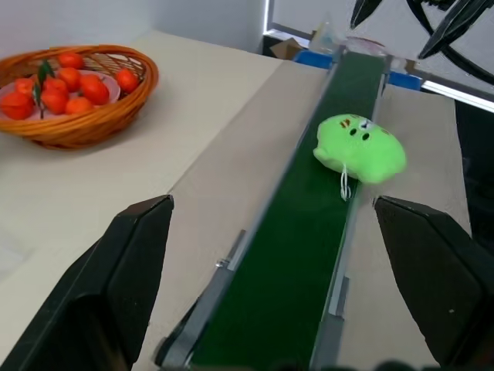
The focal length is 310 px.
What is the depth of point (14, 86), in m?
0.45
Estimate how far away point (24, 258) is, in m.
0.33
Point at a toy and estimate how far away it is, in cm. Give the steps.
Location: (356, 147)
Opposite edges: (318, 128), (401, 171)
Apparent size = sqrt((401 - 318)^2 + (171 - 128)^2) = 93 px
Actual size: about 10.6 cm
Distance = focal length * actual size / apparent size = 310 * 10.6 / 93 = 35.3 cm
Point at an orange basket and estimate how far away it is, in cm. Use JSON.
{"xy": [81, 131], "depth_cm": 39.6}
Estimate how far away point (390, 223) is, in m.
0.09
